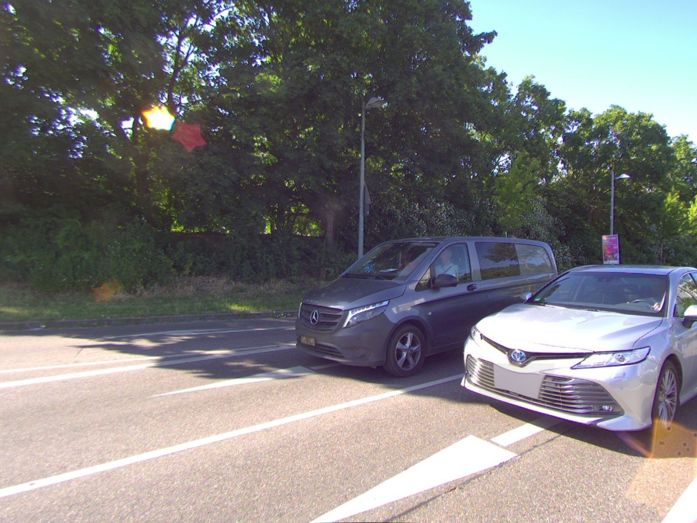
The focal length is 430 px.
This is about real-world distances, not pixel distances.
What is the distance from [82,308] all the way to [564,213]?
27.4 meters

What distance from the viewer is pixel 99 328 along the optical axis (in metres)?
9.20

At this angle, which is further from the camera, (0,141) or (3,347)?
(0,141)

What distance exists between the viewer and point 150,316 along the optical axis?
398 inches

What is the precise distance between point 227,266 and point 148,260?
103 inches

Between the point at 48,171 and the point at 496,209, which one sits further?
the point at 496,209

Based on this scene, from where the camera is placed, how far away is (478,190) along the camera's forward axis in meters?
25.1

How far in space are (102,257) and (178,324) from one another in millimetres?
4547

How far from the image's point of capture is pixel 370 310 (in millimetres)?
5440

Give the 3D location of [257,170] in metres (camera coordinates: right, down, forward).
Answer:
(-2.77, -2.67, 13.26)

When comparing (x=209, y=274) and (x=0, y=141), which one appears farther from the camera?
(x=209, y=274)

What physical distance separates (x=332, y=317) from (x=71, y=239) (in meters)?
10.2

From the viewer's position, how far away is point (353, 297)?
18.2ft

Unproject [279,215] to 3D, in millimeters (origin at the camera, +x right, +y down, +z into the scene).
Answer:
(-2994, -1926, 18925)

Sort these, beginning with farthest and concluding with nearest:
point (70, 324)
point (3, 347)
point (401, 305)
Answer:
point (70, 324), point (3, 347), point (401, 305)

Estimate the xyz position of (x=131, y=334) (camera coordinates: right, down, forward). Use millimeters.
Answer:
(-4079, 1331, 8361)

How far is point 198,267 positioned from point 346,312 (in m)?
9.69

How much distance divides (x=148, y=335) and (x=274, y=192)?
7.09 m

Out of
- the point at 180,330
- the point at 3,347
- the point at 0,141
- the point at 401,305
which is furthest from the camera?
the point at 0,141

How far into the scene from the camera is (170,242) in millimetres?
15128

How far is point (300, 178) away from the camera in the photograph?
13.8 metres

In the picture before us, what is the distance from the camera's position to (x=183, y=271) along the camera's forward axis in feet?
44.8

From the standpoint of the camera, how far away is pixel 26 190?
48.5 feet
